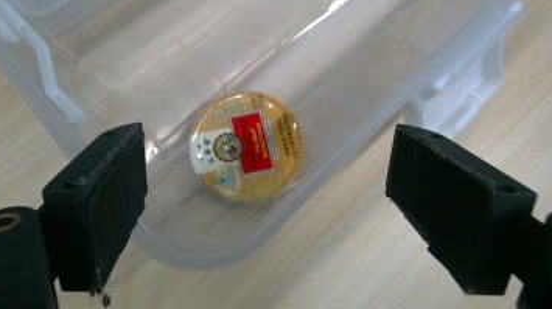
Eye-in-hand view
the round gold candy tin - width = 68 millimetres.
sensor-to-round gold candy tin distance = 207 millimetres.
